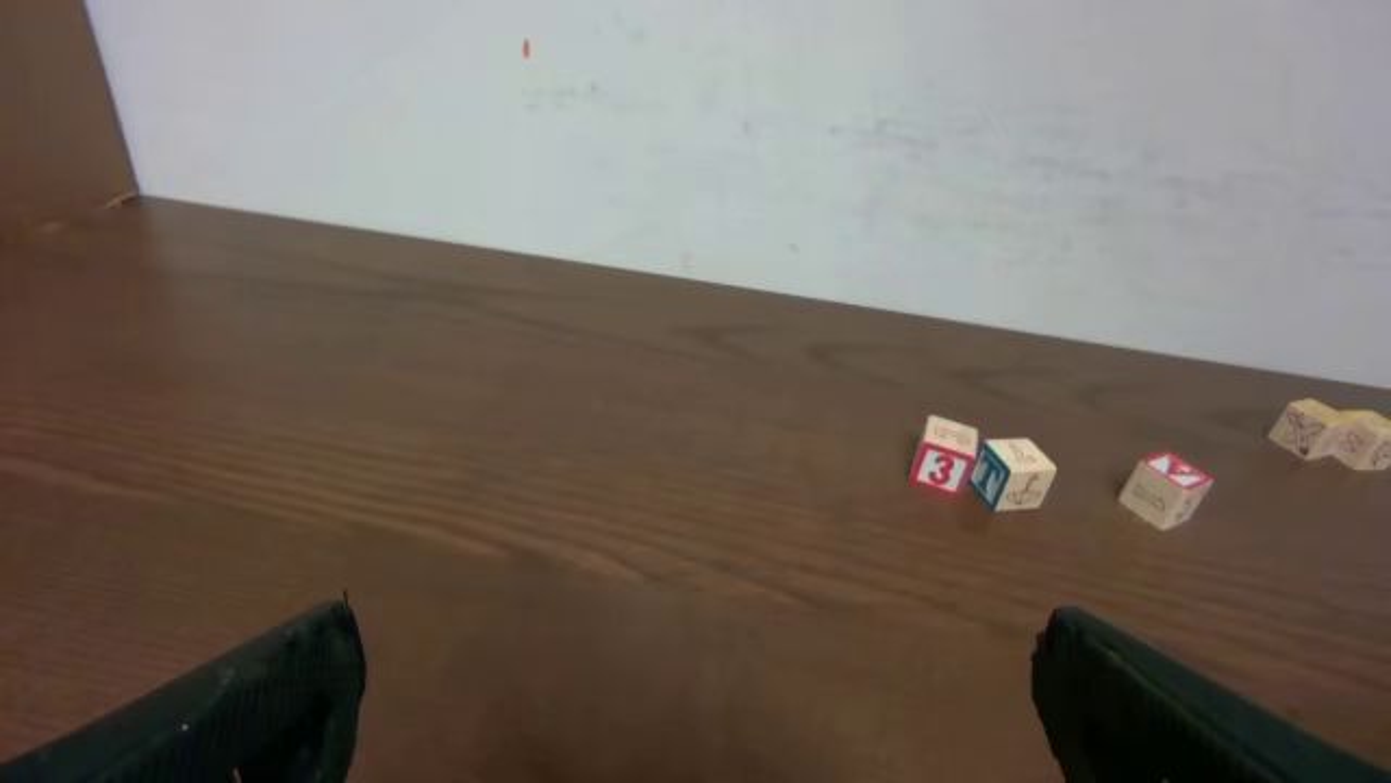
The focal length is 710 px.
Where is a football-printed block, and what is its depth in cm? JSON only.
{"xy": [944, 460], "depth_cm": 38.9}
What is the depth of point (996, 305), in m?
0.59
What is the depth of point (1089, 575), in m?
0.36
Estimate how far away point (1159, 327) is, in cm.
59.0
